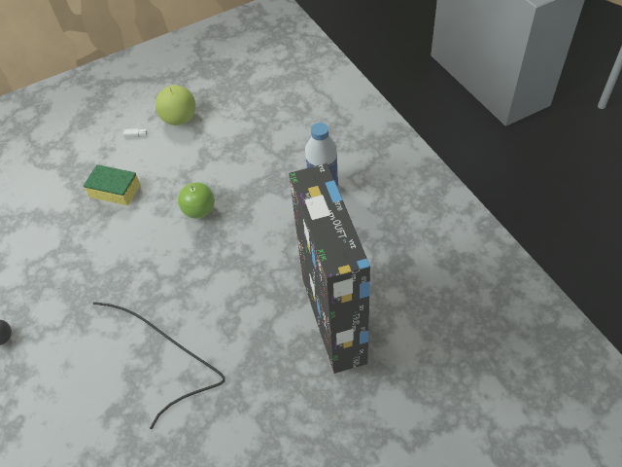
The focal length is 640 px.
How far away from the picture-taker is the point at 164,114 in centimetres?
128.4

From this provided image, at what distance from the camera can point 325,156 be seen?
1101 mm

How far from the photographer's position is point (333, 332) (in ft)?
2.884

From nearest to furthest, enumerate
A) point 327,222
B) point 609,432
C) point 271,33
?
point 327,222, point 609,432, point 271,33

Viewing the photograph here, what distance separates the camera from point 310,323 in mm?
1042

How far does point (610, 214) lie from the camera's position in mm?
2224

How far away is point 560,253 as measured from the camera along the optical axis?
2.144 metres

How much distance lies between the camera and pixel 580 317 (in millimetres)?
1022

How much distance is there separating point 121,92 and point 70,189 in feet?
0.918

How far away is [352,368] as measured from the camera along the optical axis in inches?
39.02

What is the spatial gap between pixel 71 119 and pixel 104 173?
9.20 inches

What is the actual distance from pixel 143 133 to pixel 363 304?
0.696m

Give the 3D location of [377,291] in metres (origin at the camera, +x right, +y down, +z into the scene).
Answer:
(0.111, 0.096, 1.070)

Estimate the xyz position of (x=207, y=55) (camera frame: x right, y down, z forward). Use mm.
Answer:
(-237, -406, 1461)

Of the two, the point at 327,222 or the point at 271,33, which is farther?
the point at 271,33

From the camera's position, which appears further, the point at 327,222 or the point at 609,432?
the point at 609,432

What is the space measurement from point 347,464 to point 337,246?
332 mm

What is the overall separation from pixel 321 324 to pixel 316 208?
228mm

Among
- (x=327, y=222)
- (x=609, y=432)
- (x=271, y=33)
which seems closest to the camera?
(x=327, y=222)

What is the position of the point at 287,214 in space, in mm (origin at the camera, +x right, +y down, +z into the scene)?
(-44, -35, 1177)

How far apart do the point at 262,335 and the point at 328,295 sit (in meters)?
0.272

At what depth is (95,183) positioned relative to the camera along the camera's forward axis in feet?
3.941
